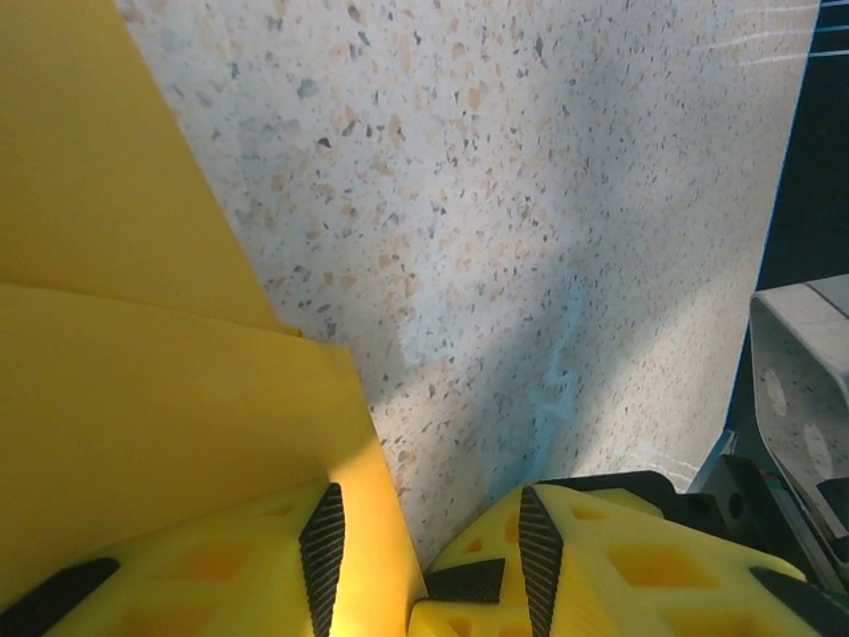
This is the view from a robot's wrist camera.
finger alignment to the folded paper near 133,345: Left: 0.037m; up: 0.041m.
